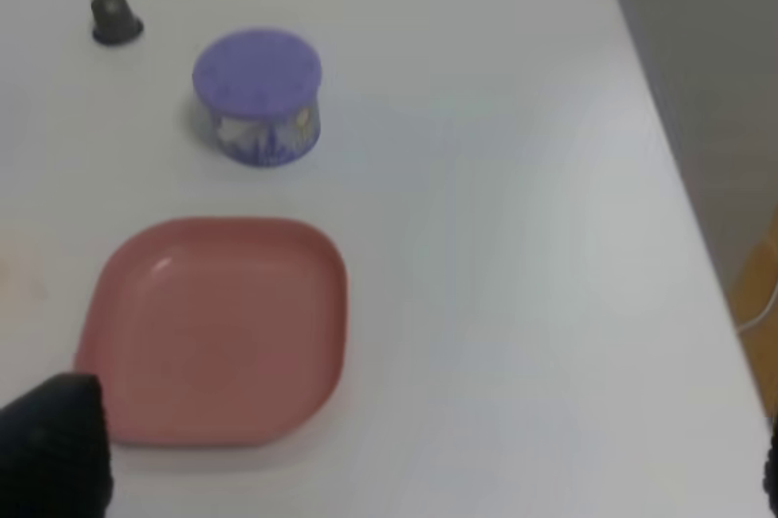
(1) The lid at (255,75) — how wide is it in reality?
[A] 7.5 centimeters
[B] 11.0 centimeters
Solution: [A]
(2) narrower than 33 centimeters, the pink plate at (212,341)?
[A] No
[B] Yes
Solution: [B]
